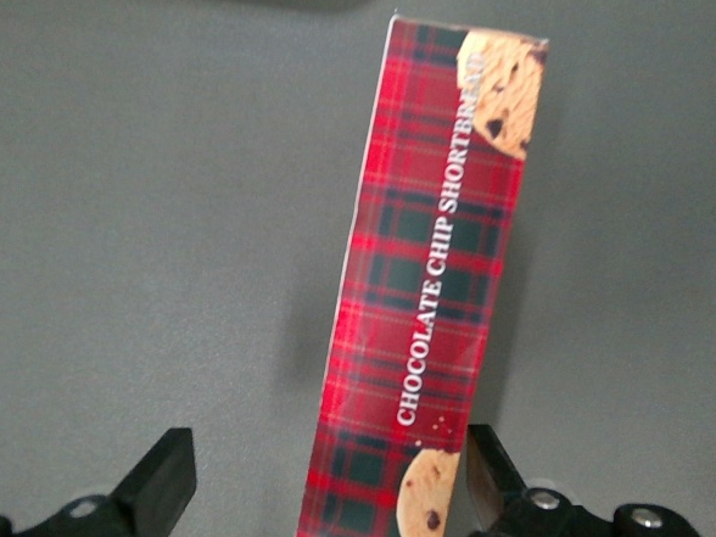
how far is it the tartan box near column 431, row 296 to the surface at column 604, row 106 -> 13.7 cm
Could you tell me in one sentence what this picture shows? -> A red and dark green tartan box of chocolate chip shortbread is seen against a plain grey surface, with two black gripper jaws at the bottom of the view.
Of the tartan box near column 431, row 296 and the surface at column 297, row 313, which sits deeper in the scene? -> the surface at column 297, row 313
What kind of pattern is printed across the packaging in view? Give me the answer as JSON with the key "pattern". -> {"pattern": "tartan"}
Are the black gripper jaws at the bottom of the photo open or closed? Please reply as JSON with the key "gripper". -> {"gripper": "open"}
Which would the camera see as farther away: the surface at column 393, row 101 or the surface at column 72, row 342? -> the surface at column 72, row 342
